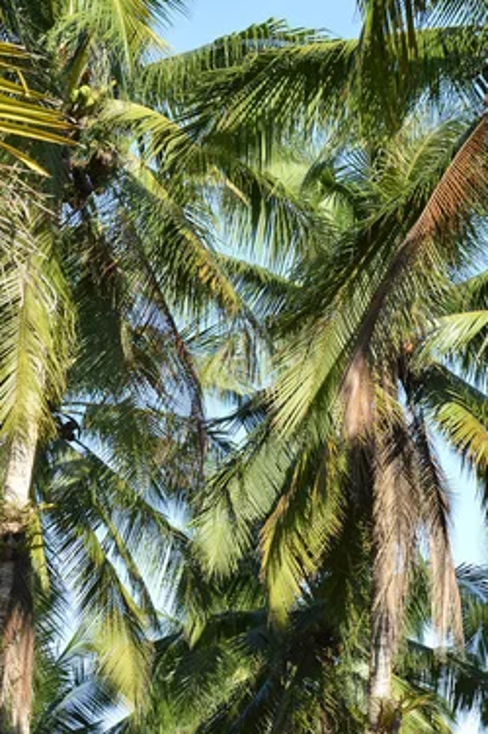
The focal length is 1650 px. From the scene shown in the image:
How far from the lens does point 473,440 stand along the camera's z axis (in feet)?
55.0

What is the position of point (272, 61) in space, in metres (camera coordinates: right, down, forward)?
(0.21, -2.22, 11.99)

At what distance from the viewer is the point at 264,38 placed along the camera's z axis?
14327mm

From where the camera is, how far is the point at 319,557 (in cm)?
1668

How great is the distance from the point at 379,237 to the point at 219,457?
36.8ft

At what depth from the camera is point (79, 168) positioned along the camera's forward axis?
14492 millimetres

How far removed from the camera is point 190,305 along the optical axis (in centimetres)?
1531

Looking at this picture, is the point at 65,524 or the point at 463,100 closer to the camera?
the point at 463,100

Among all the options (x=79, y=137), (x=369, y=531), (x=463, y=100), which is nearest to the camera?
(x=463, y=100)

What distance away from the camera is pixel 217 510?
17.9 m

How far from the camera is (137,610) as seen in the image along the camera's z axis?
19.6 metres

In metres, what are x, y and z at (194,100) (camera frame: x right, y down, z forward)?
(-0.39, -2.08, 12.89)

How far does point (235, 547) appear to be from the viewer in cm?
1811

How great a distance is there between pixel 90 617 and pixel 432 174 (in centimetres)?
922

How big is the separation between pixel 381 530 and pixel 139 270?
3.36 metres

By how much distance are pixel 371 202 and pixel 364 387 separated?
7020 millimetres

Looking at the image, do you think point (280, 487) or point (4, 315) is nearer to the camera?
point (4, 315)

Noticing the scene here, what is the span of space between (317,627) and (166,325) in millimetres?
5605

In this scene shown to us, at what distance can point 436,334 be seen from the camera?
1650 centimetres

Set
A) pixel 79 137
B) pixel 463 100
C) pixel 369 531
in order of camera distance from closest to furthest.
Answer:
pixel 463 100, pixel 79 137, pixel 369 531

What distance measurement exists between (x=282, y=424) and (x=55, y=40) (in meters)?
3.75

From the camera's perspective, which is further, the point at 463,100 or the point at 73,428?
the point at 73,428

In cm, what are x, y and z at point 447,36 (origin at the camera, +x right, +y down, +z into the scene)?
(146, -237, 1174)
